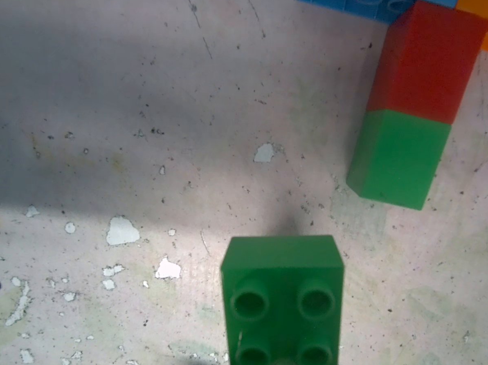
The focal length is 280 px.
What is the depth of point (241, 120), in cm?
15.7
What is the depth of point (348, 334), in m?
0.20
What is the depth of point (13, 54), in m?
0.15
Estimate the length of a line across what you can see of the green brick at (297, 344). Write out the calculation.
Actual span ≈ 3.1 cm
Edge pixels: (228, 346), (338, 344)
Span in the image = √((338 - 228)² + (346 - 344)²) = 110 px
